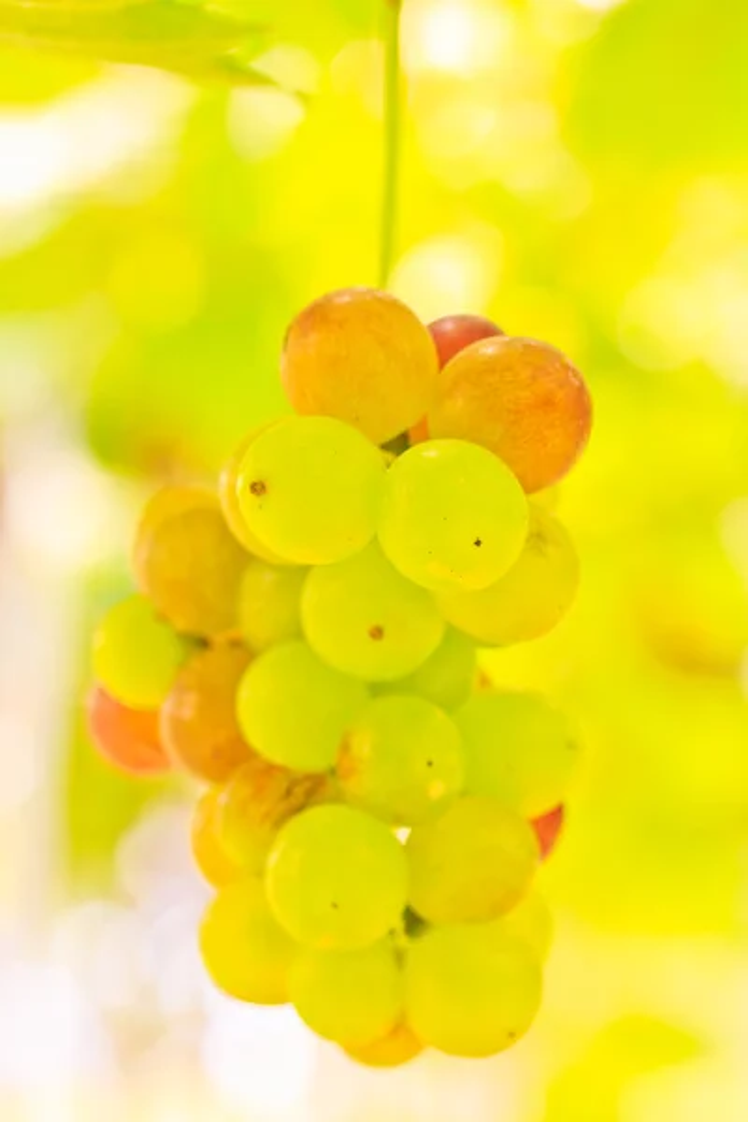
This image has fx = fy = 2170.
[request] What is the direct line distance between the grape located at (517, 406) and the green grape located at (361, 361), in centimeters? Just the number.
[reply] 2
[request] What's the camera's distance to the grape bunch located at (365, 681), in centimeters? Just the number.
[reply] 34
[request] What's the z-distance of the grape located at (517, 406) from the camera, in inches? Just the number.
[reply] 12
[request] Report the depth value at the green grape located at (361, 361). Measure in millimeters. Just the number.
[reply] 315
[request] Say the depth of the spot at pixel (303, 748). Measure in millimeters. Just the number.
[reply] 335
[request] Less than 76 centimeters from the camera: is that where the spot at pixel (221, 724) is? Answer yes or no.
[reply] yes
